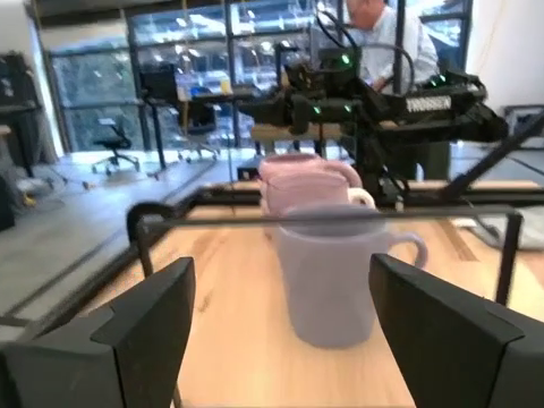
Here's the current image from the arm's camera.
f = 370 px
> From pixel [143, 336], how far is pixel [43, 190]? Use feet. Number only.
12
> Work out how far pixel [145, 58] is from pixel [156, 142]. Use feet. Number only.
3
> how far is it pixel [354, 277] to pixel [240, 84]
Use feet. Number only.
13
> Say which is nearer to the lens: pixel [117, 279] or pixel [143, 336].
pixel [143, 336]
> Could you estimate how far pixel [145, 58] is from the camera? Use feet. Number only.
13
> Quick one: depth of pixel [43, 190]? Use feet. Number only.
10
> Please tell me whether pixel [156, 142] or pixel [354, 277] is farther from the camera.
pixel [156, 142]
> Estimate how far from the lens pixel [240, 84] is. Use feet. Number only.
13
